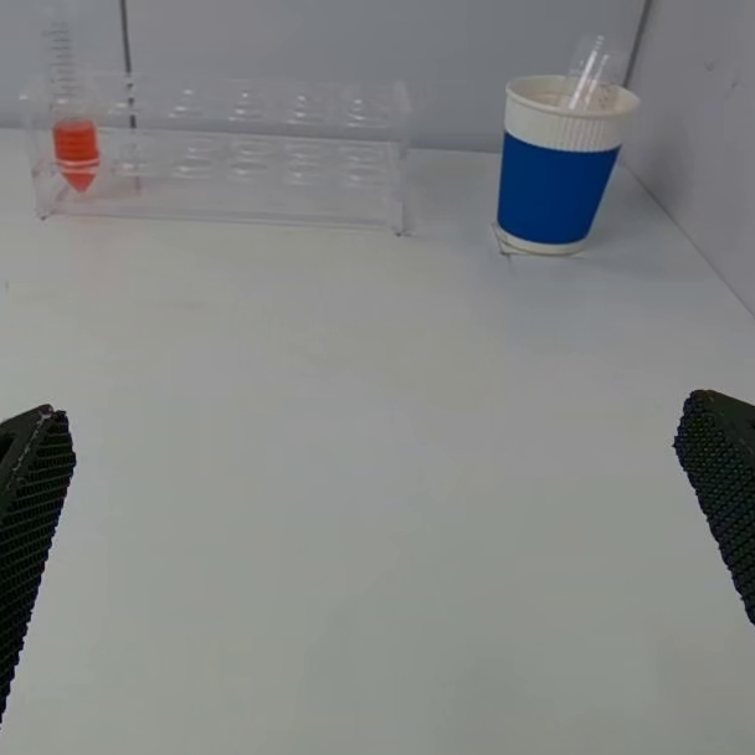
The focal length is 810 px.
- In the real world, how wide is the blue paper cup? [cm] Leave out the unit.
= 6
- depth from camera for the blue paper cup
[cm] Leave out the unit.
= 46
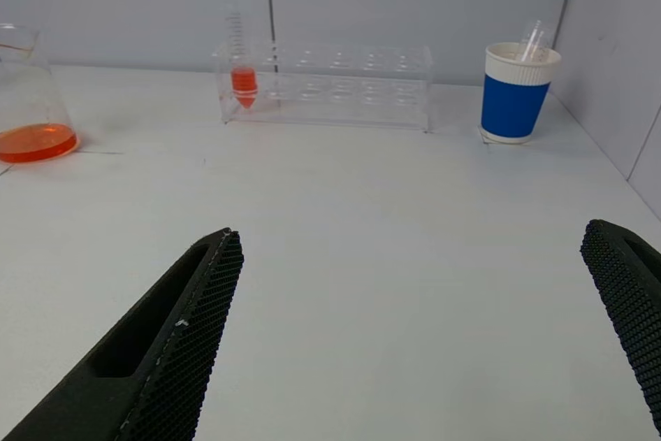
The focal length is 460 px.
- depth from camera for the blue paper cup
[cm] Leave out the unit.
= 46
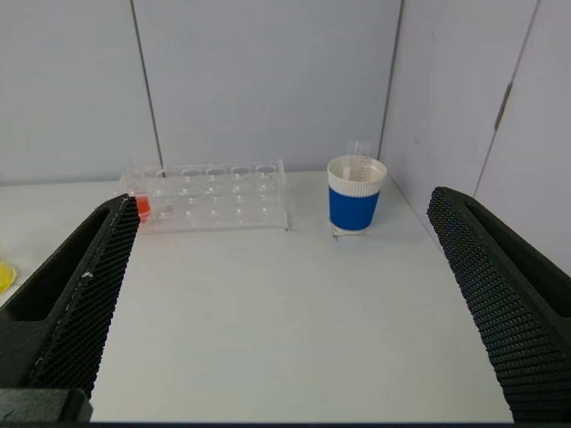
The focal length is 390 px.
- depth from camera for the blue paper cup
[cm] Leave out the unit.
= 49
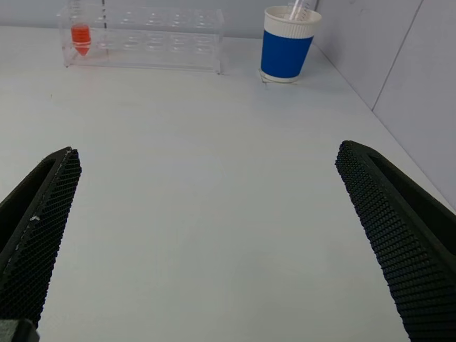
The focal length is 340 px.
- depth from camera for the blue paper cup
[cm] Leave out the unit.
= 45
